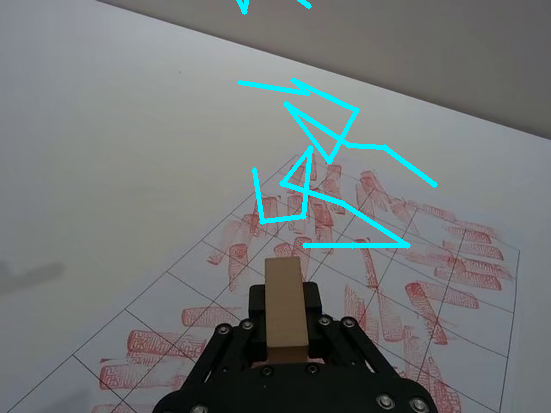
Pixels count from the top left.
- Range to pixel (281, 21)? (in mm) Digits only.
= 472
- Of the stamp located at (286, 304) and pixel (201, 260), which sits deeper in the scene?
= pixel (201, 260)
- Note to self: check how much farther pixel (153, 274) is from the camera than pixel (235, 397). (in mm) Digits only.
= 105
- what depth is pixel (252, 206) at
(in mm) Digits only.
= 259
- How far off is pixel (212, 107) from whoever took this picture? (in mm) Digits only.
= 368
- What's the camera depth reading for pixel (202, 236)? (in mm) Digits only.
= 235
